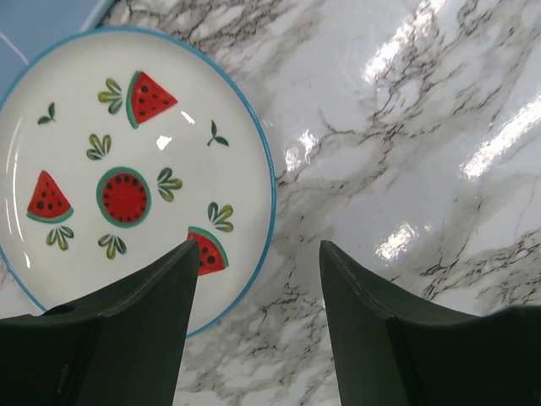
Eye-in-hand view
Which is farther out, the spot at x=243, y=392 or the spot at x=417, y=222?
The spot at x=243, y=392

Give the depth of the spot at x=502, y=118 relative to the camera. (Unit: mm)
197 mm

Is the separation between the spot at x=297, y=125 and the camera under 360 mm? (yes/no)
Yes

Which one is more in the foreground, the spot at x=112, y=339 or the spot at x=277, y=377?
The spot at x=112, y=339

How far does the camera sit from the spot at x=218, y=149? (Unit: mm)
211 mm

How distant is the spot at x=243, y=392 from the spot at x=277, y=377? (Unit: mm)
30 mm

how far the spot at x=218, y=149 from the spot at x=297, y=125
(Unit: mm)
54 mm

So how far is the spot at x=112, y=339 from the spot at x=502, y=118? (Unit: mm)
229 mm

